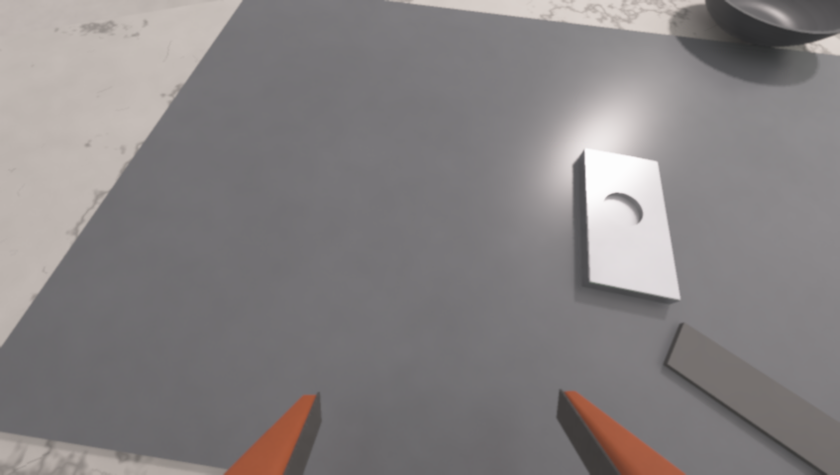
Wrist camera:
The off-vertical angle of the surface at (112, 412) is 90 degrees.
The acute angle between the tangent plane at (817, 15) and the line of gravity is 43 degrees.
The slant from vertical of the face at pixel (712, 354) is 90 degrees.
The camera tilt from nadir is 26 degrees.
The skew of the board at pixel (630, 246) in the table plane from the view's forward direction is 7 degrees.
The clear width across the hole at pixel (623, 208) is 1 inch.
